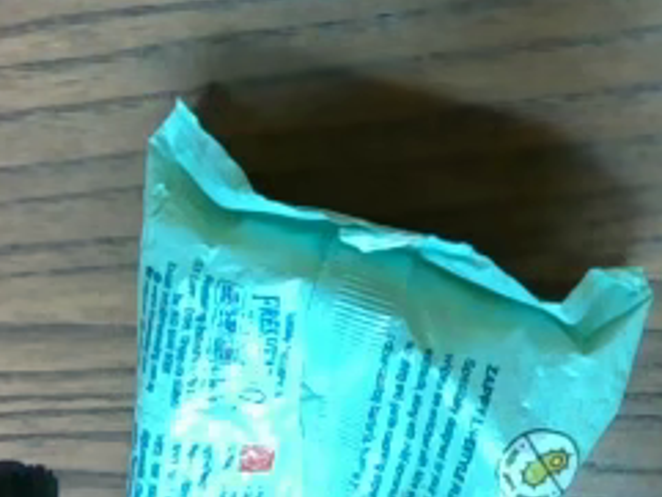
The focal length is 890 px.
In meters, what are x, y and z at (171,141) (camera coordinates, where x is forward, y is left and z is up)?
(0.137, 0.023, 0.016)

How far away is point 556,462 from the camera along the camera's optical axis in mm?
128

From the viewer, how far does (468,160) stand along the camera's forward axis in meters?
0.145

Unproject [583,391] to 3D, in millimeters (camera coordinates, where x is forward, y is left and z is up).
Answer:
(126, -36, -21)

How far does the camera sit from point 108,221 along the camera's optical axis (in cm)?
16.2

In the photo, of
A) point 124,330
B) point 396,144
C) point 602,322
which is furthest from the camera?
point 124,330

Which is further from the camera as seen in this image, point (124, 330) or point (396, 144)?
point (124, 330)

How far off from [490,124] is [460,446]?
5.1 cm

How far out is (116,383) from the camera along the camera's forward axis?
173 millimetres

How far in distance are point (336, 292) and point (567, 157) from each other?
4.5 cm

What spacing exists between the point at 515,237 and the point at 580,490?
5.1cm

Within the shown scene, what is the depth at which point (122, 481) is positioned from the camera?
0.180 m

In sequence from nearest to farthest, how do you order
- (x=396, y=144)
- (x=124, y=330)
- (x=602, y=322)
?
1. (x=602, y=322)
2. (x=396, y=144)
3. (x=124, y=330)

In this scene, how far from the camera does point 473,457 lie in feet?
0.425

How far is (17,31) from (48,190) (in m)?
0.027

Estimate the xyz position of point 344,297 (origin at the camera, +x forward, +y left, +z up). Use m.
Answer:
(0.128, -0.002, -0.007)

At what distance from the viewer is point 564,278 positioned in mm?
149

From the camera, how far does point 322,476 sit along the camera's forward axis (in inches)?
5.66

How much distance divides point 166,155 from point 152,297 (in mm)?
21

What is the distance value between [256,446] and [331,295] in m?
0.030

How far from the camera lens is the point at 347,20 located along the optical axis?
0.142 metres

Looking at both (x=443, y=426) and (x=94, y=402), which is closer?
(x=443, y=426)
